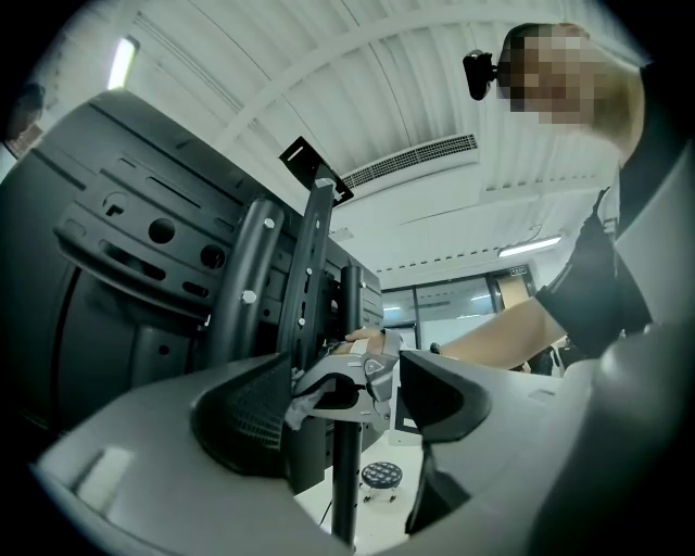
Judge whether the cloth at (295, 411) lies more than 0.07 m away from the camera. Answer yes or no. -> Yes.
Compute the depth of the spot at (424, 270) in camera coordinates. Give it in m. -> The camera is 3.325 m from the spot at (424, 270).
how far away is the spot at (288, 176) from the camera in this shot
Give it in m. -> Approximately 1.540 m.
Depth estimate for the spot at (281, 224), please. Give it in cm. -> Roughly 20.8 cm.
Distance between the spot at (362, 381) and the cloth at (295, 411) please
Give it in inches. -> Around 3.5 in, point to point.
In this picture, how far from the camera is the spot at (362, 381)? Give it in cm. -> Depth: 16.6 cm.
